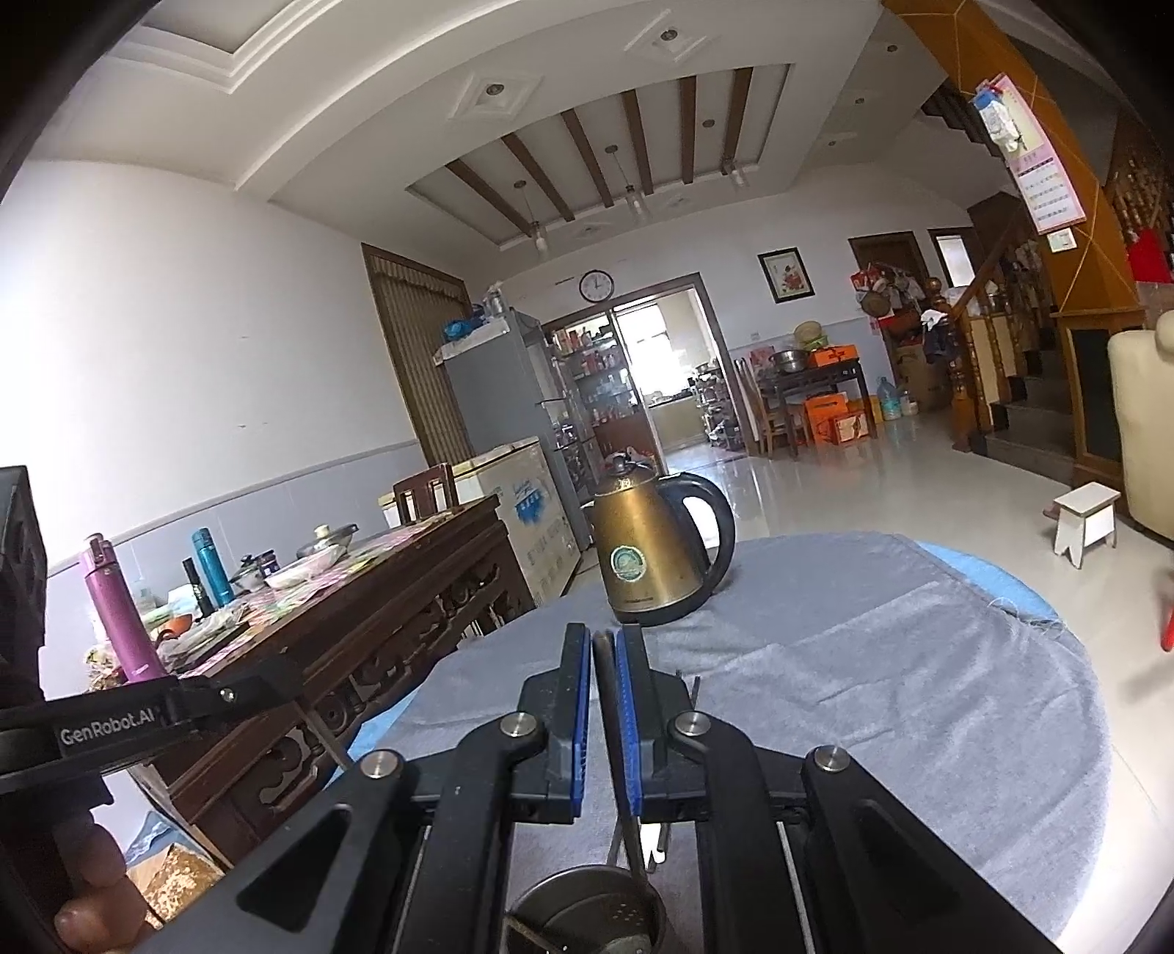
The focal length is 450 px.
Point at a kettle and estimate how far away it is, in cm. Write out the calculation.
Position in the image: (658, 571)
Edges: (644, 463), (686, 614)
Apparent span = sqrt((686 - 644)^2 + (614 - 463)^2) = 157 px
Actual span ≈ 22.2 cm
Distance = focal length * actual span / apparent span = 450 * 22.2 / 157 = 63.6 cm
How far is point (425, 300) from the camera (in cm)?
308.0
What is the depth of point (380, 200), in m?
2.067
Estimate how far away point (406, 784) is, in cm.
6.3
